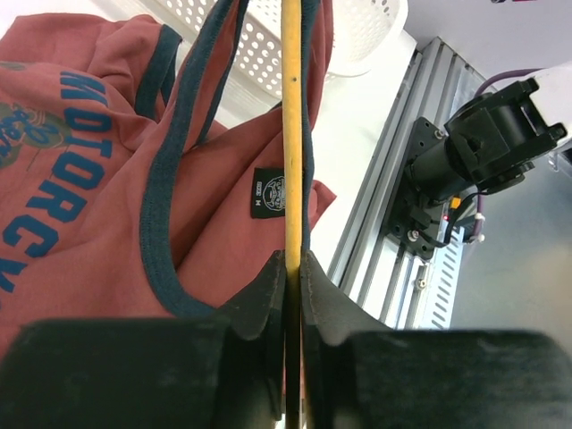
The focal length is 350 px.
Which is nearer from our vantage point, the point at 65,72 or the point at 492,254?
the point at 65,72

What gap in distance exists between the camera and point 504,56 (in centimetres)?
58.5

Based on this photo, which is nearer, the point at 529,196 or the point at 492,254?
the point at 492,254

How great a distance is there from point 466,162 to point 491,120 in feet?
0.148

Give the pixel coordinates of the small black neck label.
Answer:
(269, 191)

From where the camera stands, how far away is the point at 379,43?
1.329 feet

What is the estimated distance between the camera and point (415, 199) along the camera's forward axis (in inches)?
16.36

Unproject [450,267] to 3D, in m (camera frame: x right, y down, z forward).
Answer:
(0.190, 0.063, 0.415)

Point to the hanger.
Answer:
(292, 107)

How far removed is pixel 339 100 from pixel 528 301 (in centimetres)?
36.4

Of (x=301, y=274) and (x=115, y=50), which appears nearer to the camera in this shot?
(x=301, y=274)

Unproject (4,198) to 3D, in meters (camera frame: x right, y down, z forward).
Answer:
(-0.168, -0.010, 0.202)

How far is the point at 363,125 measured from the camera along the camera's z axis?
17.26 inches

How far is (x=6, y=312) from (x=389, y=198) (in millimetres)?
356

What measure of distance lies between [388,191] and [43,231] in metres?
0.336

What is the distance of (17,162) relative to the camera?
0.204 m

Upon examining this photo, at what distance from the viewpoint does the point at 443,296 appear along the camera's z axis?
1.294 ft

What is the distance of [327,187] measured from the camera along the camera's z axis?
377 millimetres

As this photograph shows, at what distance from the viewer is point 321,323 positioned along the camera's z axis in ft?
0.252
